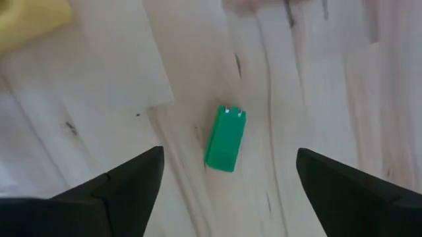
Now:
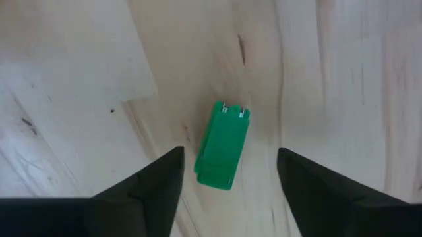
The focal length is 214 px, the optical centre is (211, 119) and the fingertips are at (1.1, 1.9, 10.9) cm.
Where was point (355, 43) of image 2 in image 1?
[323, 60]
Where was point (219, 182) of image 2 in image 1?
[223, 166]
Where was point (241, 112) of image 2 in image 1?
[239, 113]
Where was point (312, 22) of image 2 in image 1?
[290, 45]
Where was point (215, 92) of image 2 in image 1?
[218, 98]
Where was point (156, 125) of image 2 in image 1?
[172, 126]
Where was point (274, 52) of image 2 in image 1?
[263, 67]
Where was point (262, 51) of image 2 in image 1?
[254, 67]
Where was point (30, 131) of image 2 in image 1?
[71, 133]
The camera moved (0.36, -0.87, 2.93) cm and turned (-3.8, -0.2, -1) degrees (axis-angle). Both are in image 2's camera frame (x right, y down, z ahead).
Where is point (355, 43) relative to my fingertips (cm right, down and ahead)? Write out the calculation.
In image 1: (323, 60)
Lens distortion: small
Corrected for the turn = (323, 60) rotated by (3.8, 0.2, 1) degrees = (327, 46)
Disparity in x = 327 - 355 = -28 px
Pixels from centre = 327 - 211 = 116 px
Depth = (focal length * move right - pixels from centre * move ahead) / disparity = (214 * 0.36 - 116 * 2.93) / (-28) = (77.04 - 339.88) / (-28) = -262.84 / (-28) = 9.4 cm
Right of the camera = (x - centre x) * depth / focal length = (355 - 211) * 9.4 / 214 = 6.3 cm
Down from the camera = (y - centre y) * depth / focal length = (43 - 119) * 9.4 / 214 = -3.3 cm
Offset = (right, down, depth) - fingertips = (6.3, -3.3, 9.4) - (1.1, 1.9, 10.9) = (5.2, -5.2, -1.5) cm
Between the fingers? no
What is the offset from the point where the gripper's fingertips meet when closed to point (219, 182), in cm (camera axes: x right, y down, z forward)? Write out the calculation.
In image 1: (223, 166)
Lens distortion: small
Corrected for the turn = (223, 166) rotated by (3.8, 0.2, 1) degrees = (223, 152)
Disparity in y = 152 - 182 = -30 px
Pixels from centre = 152 - 119 = 33 px
Depth = (focal length * move down - pixels from centre * move ahead) / disparity = (214 * (-0.87) - 33 * 2.93) / (-30) = (-186.18 - 96.69) / (-30) = -282.87 / (-30) = 9.4 cm
Right of the camera = (x - centre x) * depth / focal length = (219 - 211) * 9.4 / 214 = 0.4 cm
Down from the camera = (y - centre y) * depth / focal length = (182 - 119) * 9.4 / 214 = 2.8 cm
Offset = (right, down, depth) - fingertips = (0.4, 2.8, 9.4) - (1.1, 1.9, 10.9) = (-0.7, 0.9, -1.5) cm
Between the fingers? yes
